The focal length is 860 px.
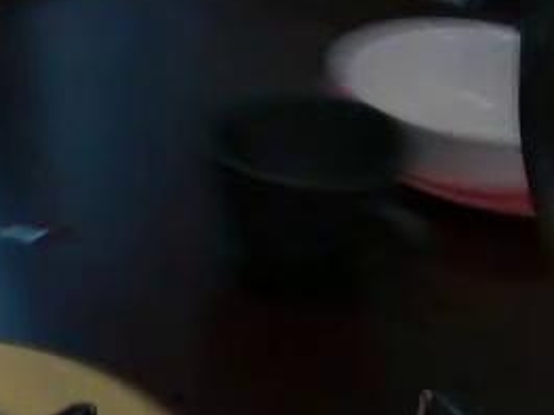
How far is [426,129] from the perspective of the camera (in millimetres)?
449

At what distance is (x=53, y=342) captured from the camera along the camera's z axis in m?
0.356

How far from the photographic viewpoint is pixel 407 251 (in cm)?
45.0

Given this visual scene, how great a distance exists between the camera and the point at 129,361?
0.351m

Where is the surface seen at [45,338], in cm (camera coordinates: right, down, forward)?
(-9.9, 5.6, 35.9)

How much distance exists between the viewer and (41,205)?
0.455 metres

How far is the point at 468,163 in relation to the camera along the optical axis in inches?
18.09

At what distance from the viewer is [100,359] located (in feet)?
1.148

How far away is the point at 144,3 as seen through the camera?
81.8 centimetres

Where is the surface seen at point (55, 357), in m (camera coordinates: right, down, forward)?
(-0.086, 0.058, 0.326)

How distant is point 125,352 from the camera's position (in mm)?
356
